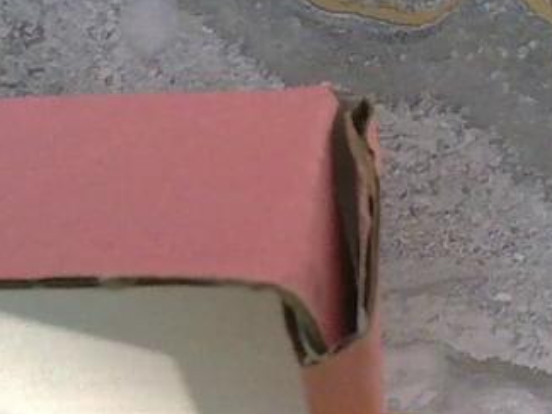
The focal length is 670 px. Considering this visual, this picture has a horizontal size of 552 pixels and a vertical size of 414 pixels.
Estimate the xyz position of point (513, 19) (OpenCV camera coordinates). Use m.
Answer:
(0.048, -0.038, 0.131)

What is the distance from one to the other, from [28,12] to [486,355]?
0.405 ft

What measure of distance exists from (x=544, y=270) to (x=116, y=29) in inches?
4.11

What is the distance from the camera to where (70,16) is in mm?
148

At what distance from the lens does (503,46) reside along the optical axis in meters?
0.132

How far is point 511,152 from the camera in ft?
0.439

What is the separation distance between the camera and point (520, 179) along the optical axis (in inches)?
5.28

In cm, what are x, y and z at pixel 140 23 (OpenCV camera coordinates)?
(-2.8, -3.9, 14.5)

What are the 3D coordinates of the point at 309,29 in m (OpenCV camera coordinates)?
(0.007, -0.037, 0.139)

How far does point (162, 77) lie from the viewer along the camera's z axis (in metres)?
0.146

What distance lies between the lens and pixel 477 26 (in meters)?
0.132

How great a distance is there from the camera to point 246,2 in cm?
14.0

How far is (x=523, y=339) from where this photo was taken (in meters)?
0.138

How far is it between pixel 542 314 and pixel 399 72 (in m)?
0.060

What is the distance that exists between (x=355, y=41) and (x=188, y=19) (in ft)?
0.117

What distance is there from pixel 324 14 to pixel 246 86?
22 mm

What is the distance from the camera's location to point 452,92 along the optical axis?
0.135 m

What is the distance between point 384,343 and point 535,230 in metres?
0.041
